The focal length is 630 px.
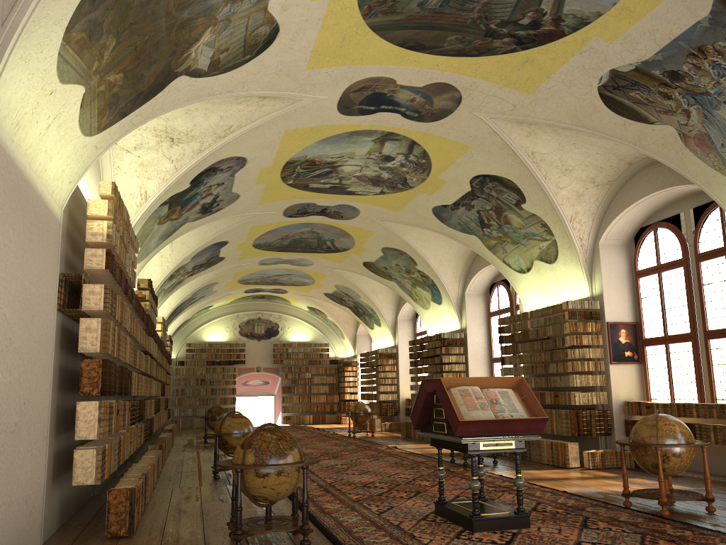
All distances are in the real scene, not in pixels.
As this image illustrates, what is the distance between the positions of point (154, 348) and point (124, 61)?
1235cm

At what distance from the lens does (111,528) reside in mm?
8077

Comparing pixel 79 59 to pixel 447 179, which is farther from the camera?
pixel 447 179

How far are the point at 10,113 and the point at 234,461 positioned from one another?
14.7 feet

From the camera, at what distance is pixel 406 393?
1171 inches

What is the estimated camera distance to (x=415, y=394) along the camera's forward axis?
24.9 metres

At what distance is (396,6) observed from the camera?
30.5 feet

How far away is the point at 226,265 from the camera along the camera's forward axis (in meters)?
25.6

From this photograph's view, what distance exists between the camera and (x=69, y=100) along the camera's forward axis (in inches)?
267

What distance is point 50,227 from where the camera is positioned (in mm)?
7524

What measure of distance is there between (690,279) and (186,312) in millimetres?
27104

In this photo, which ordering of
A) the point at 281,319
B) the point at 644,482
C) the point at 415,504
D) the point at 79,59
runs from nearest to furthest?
1. the point at 79,59
2. the point at 415,504
3. the point at 644,482
4. the point at 281,319

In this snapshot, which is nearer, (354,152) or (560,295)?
(354,152)

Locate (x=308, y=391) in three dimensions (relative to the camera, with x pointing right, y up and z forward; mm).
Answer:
(-3295, -6368, 37699)

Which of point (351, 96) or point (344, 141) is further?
point (344, 141)

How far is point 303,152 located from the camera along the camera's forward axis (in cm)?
1472

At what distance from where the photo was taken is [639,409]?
1410 cm

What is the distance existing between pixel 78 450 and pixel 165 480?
6063 millimetres

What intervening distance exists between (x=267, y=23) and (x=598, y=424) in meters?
11.1

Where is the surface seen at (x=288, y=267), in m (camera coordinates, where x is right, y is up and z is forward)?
(-3.39, 0.79, 28.79)

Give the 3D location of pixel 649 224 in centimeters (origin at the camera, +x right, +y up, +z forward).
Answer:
(678, 143, 1490)

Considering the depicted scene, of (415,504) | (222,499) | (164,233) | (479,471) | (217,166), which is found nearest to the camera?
(479,471)

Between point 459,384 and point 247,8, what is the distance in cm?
565
